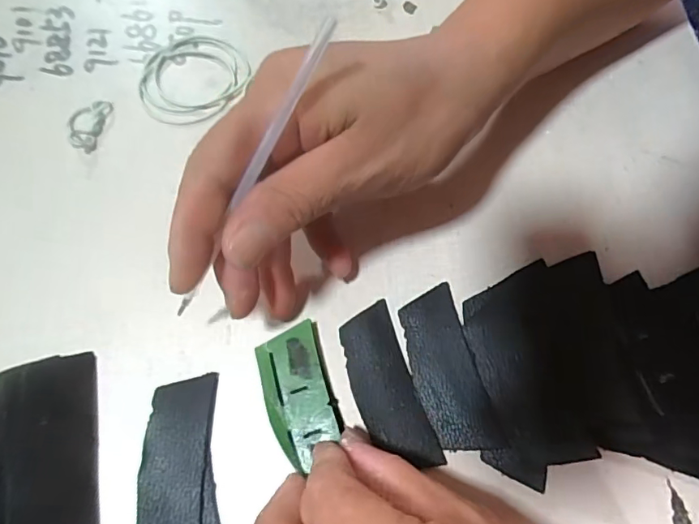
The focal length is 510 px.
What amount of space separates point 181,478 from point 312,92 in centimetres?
15.7

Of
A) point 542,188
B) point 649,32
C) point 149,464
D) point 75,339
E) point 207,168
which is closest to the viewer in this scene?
point 207,168

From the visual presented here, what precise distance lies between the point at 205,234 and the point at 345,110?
63 millimetres

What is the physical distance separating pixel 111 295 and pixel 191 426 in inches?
2.84

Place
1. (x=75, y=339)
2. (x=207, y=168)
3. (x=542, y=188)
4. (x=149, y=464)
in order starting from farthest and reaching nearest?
1. (x=542, y=188)
2. (x=75, y=339)
3. (x=149, y=464)
4. (x=207, y=168)

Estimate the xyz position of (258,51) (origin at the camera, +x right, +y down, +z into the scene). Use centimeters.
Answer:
(-5.1, -11.7, 28.5)

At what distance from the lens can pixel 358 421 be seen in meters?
0.214

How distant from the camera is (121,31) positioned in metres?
0.292

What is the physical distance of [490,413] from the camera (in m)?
0.210

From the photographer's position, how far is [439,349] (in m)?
0.223

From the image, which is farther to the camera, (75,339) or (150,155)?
(150,155)

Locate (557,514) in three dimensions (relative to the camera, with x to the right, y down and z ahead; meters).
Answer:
(0.082, 0.099, 0.201)

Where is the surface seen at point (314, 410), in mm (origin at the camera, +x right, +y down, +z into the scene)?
(-14, 61, 208)

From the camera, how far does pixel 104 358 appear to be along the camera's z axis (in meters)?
0.224

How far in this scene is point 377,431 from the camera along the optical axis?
0.211m

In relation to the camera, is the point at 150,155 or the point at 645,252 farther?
the point at 150,155

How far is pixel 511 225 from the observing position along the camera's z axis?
0.244 meters

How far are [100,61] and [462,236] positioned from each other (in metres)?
0.221

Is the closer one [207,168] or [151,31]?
[207,168]

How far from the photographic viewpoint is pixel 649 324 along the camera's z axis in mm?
220

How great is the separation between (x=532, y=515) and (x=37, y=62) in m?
0.333

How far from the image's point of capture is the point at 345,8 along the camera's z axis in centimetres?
30.0

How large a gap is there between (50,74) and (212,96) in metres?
0.092
